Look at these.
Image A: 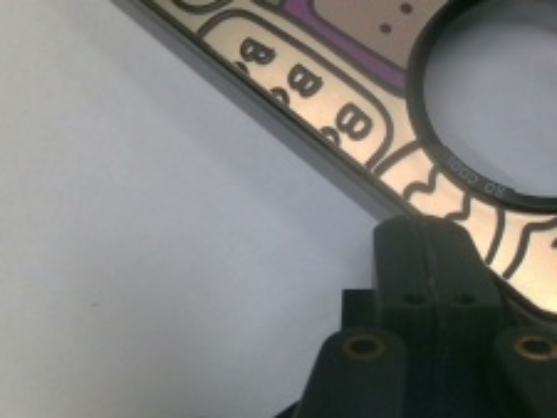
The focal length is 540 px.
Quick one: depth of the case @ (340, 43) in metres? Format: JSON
{"estimate_m": 0.11}
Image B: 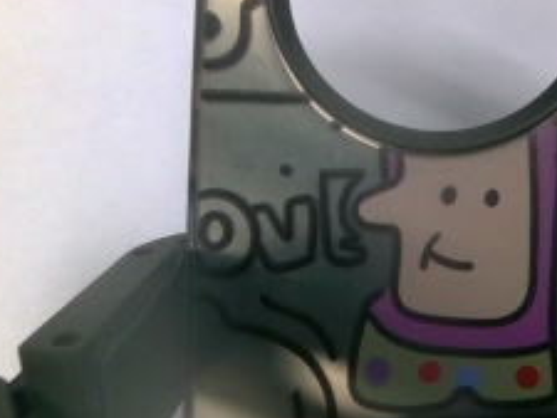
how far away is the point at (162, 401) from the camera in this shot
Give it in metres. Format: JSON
{"estimate_m": 0.08}
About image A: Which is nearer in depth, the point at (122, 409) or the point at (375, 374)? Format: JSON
{"estimate": "point at (375, 374)"}
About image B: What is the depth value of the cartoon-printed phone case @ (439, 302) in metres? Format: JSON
{"estimate_m": 0.07}
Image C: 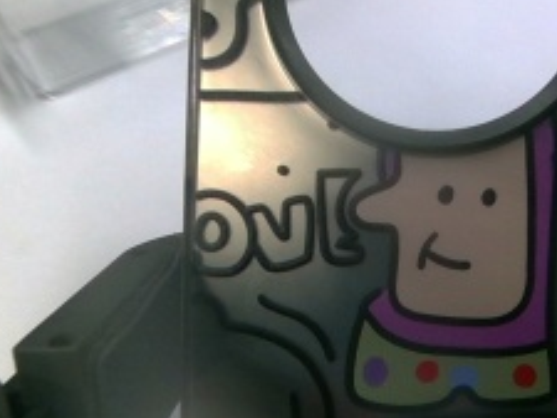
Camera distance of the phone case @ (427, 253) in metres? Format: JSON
{"estimate_m": 0.07}
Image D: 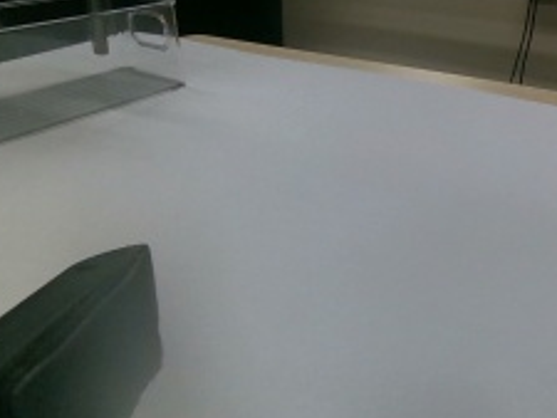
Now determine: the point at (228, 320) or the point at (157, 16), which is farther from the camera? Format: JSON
{"estimate": "point at (157, 16)"}
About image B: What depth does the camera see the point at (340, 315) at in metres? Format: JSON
{"estimate_m": 0.07}
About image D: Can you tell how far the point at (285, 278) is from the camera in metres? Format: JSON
{"estimate_m": 0.24}
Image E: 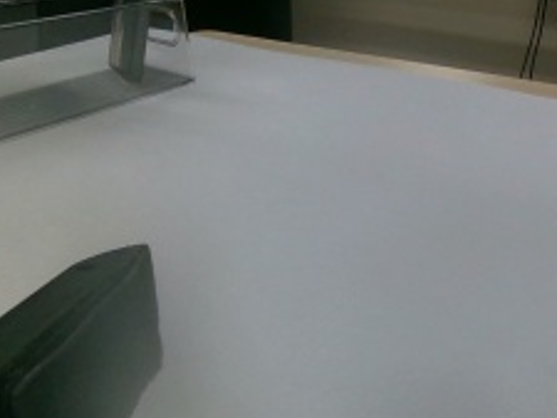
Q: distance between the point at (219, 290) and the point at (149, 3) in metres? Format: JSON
{"estimate_m": 0.30}
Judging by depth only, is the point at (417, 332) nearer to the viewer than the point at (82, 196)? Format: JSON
{"estimate": true}
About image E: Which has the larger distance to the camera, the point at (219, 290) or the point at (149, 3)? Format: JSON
{"estimate": "point at (149, 3)"}
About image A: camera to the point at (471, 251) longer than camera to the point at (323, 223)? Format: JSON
{"estimate": false}
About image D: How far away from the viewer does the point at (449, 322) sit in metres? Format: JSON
{"estimate_m": 0.21}
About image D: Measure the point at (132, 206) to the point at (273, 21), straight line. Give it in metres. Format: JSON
{"estimate_m": 1.30}
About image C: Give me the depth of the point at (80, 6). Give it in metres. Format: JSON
{"estimate_m": 0.31}
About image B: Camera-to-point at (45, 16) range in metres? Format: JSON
{"estimate_m": 0.18}
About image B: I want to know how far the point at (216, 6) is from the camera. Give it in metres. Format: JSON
{"estimate_m": 0.08}
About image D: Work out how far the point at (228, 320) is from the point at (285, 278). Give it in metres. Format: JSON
{"estimate_m": 0.03}
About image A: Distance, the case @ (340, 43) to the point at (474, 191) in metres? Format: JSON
{"estimate_m": 0.04}
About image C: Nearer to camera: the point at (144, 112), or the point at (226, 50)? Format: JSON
{"estimate": "point at (226, 50)"}
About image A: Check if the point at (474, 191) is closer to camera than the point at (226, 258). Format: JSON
{"estimate": true}
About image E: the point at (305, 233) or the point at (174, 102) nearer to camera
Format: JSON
{"estimate": "point at (305, 233)"}
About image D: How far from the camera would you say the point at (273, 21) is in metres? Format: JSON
{"estimate_m": 1.51}
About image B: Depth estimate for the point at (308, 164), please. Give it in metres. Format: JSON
{"estimate_m": 0.07}
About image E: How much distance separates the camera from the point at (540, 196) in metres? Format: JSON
{"estimate_m": 0.27}
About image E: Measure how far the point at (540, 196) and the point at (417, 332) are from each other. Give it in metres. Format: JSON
{"estimate_m": 0.13}
